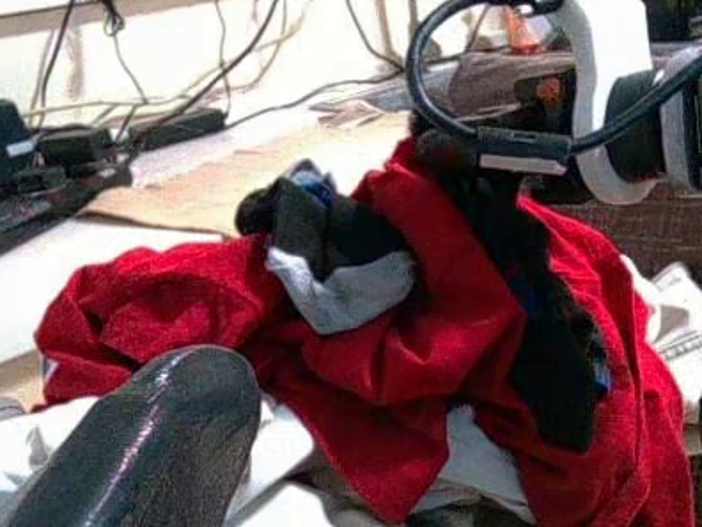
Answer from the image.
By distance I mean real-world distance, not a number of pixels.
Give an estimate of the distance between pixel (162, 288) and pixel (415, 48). 6.6 inches.
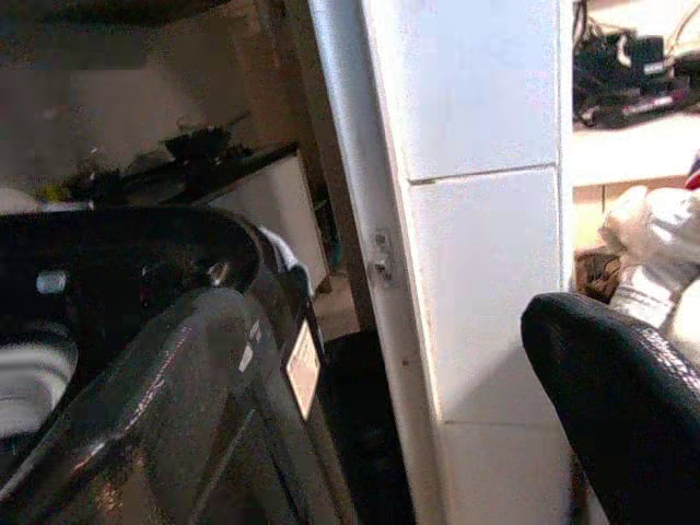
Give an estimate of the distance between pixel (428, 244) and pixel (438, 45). 6.1 inches.
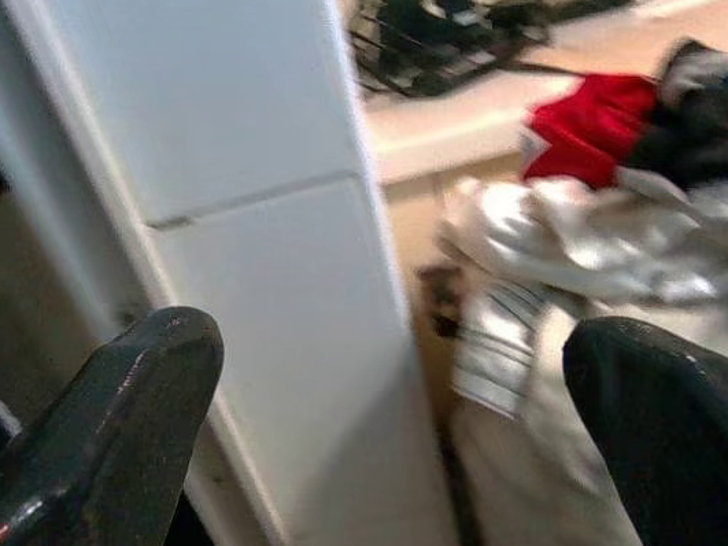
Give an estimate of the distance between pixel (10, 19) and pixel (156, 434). 9.8 inches.
